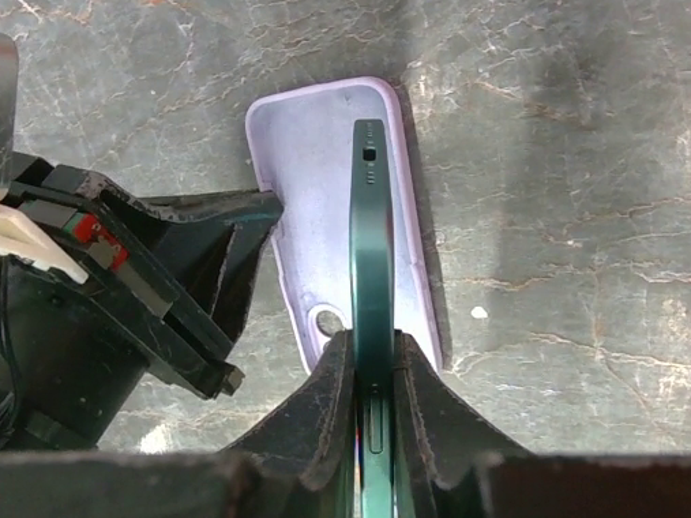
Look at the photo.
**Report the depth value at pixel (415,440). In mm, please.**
About 81 mm

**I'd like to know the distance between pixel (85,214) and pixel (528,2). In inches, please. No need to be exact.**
About 7 in

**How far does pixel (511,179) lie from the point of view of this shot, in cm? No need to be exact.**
About 25 cm

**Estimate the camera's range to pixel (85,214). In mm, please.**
About 176 mm

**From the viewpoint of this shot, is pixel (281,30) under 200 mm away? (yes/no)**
No

